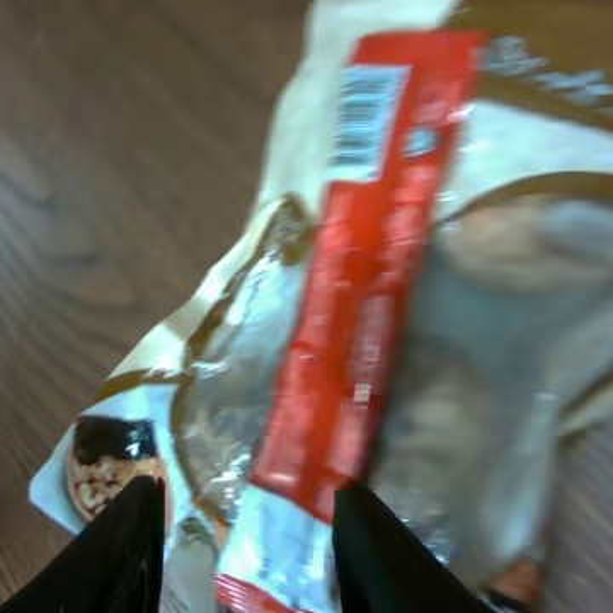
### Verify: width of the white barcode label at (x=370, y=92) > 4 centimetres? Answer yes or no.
No

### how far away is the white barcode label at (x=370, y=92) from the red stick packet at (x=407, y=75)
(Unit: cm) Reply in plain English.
Measured in 3D, the distance from the red stick packet at (x=407, y=75) to the white barcode label at (x=370, y=92) is 1 centimetre.

